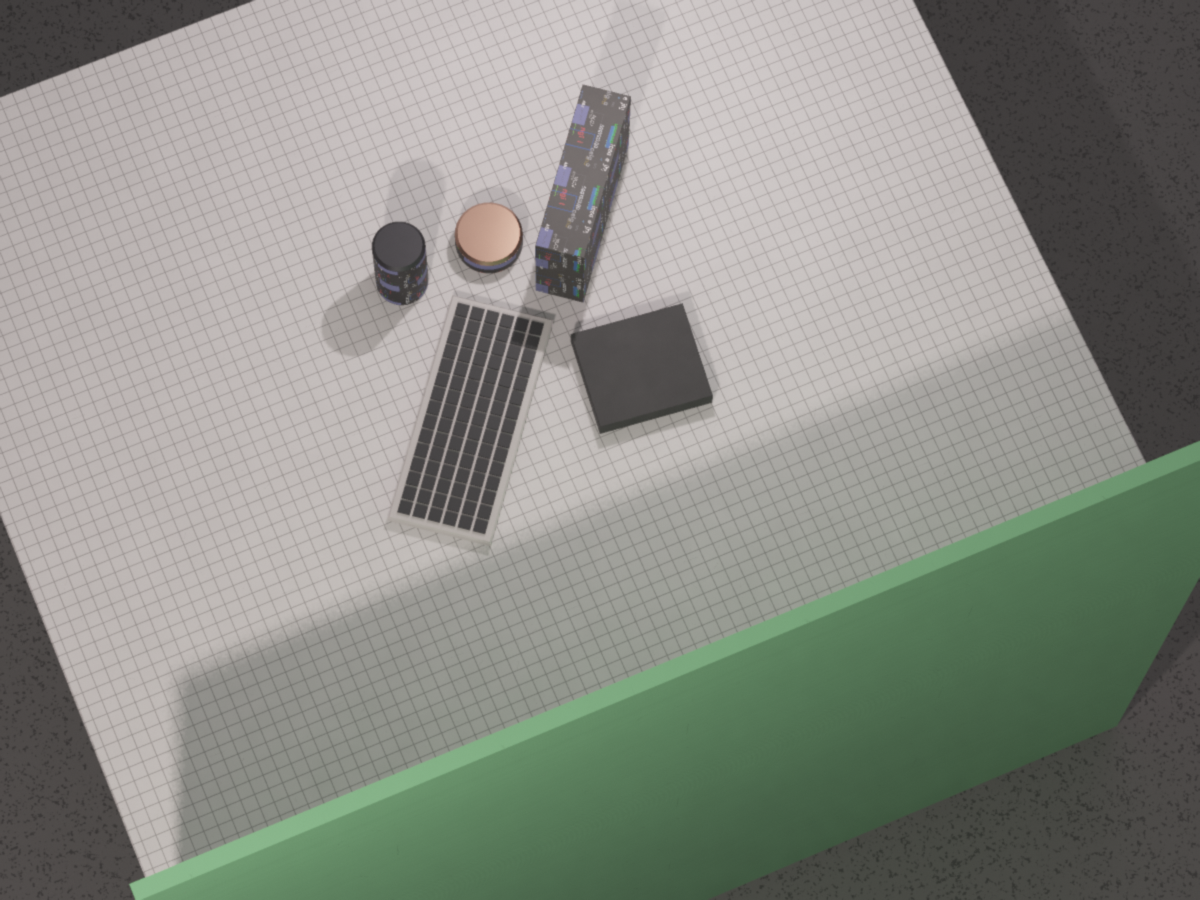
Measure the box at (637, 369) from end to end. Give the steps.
Real size ≈ 14.6 cm
Endpoints: (584, 384), (698, 352)
Apparent size = sqrt((698 - 584)^2 + (384 - 352)^2) = 118 px
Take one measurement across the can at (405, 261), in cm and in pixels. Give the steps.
Real size ≈ 6.3 cm
Endpoints: (374, 265), (426, 260)
Apparent size = sqrt((426 - 374)^2 + (265 - 260)^2) = 52 px
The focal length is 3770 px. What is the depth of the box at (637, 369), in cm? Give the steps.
Depth = focal length * real size / apparent size = 3770 * 14.6 / 118 = 466.5 cm
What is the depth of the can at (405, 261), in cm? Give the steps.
Depth = focal length * real size / apparent size = 3770 * 6.3 / 52 = 456.8 cm
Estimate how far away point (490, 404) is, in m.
4.638
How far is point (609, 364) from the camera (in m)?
4.643
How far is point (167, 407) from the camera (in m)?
4.646
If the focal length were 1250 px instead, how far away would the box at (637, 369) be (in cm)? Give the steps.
Depth = focal length * real size / apparent size = 1250 * 14.6 / 118 = 154.7 cm
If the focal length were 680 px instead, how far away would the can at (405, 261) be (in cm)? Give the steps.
Depth = focal length * real size / apparent size = 680 * 6.3 / 52 = 82.4 cm
